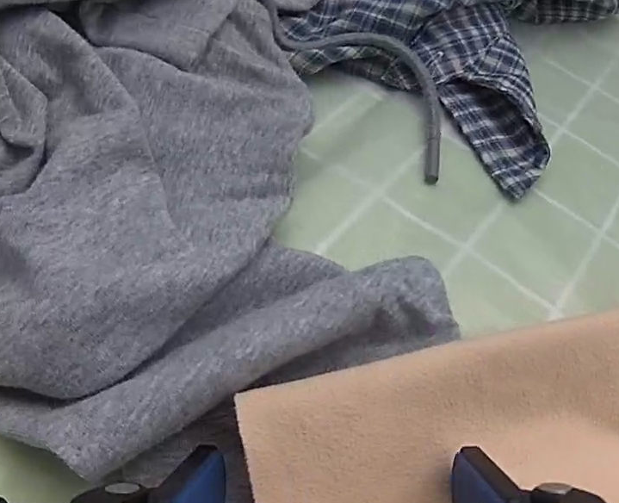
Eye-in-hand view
depth order the spot at pixel <231, 10> vs the blue plaid shirt at <478, 27> - farther - the blue plaid shirt at <478, 27>
camera-nearest of the spot at pixel <311, 468> and the crumpled grey garment at <39, 131> - the spot at pixel <311, 468>
deeper of the spot at pixel <604, 170> and the spot at pixel <196, 297> - the spot at pixel <604, 170>
